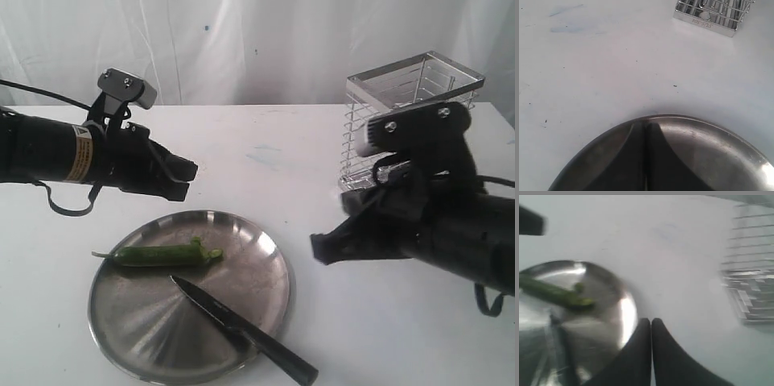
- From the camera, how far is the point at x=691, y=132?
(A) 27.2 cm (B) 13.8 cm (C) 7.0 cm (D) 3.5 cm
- A
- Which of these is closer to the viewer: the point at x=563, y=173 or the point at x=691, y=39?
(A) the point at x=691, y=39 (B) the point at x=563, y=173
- B
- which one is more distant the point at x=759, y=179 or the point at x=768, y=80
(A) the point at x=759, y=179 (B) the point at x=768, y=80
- B
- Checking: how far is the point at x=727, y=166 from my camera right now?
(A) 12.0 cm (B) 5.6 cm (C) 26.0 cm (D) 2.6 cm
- C
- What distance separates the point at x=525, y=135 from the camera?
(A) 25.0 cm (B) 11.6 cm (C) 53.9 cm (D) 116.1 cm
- A
